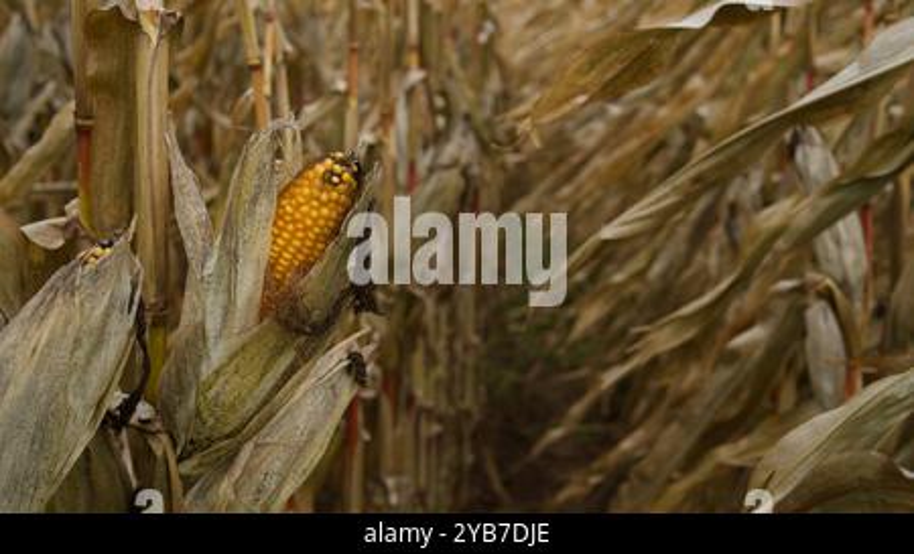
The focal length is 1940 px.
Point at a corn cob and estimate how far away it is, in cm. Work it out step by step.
Position in the image: (309, 220)
Opposite edges: (263, 311), (346, 155)
Size in the image = √((346 − 263)² + (311 − 155)²) = 177 px
Actual size ≈ 11.4 cm
Distance from the camera = focal length × actual size ÷ size in the image = 1940 × 11.4 ÷ 177 = 124.9 cm
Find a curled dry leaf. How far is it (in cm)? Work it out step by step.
Position in the image: (216, 272)
Opposite edges: (179, 447), (256, 134)
Size in the image = √((256 − 179)² + (447 − 134)²) = 322 px
Actual size ≈ 20.8 cm
Distance from the camera = focal length × actual size ÷ size in the image = 1940 × 20.8 ÷ 322 = 125.3 cm
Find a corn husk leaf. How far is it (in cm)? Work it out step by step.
Position in the image: (843, 232)
Opposite edges: (803, 128), (860, 305)
Size in the image = √((860 − 803)² + (305 − 128)²) = 186 px
Actual size ≈ 17.1 cm
Distance from the camera = focal length × actual size ÷ size in the image = 1940 × 17.1 ÷ 186 = 178.4 cm
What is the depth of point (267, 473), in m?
1.285
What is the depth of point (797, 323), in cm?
183.2
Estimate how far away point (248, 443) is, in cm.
128.3
